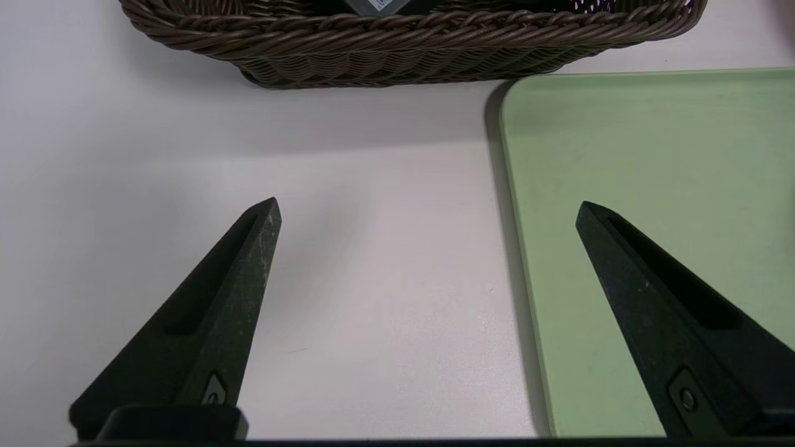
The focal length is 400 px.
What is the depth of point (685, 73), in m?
0.314
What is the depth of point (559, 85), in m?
0.302
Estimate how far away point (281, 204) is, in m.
0.262
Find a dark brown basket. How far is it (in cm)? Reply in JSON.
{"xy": [296, 48], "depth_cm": 18.2}
